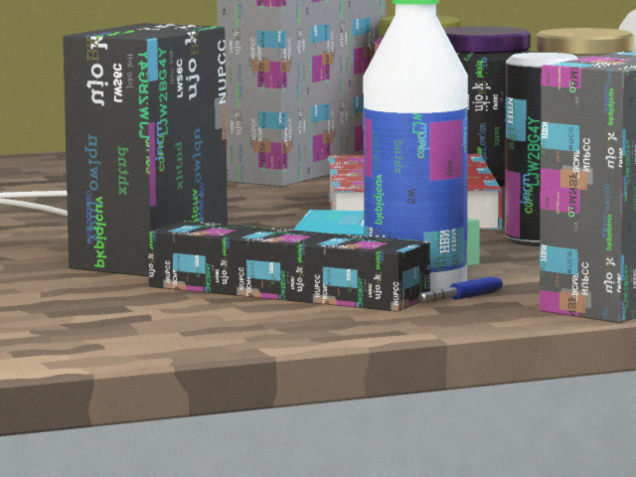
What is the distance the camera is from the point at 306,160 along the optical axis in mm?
2115

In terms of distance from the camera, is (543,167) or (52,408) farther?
(543,167)

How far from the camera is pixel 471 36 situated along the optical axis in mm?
2058

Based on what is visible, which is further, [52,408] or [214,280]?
[214,280]

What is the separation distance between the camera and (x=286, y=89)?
6.821 ft

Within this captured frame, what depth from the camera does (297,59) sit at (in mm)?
2089

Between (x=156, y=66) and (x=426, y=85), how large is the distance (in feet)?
0.633

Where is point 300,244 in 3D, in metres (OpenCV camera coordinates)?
(-0.011, 0.004, 1.619)

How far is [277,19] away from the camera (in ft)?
6.769

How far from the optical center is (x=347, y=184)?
1906 mm

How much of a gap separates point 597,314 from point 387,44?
22.6cm

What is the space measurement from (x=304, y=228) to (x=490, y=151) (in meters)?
0.369

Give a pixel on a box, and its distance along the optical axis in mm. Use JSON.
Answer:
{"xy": [142, 138], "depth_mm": 1696}

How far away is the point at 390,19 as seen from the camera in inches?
84.93

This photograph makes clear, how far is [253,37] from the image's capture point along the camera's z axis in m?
2.078

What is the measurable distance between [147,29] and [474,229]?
264mm

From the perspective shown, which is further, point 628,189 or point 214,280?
point 214,280

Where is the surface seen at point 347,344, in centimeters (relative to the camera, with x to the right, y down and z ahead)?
(1.7, 6.3, 150.4)
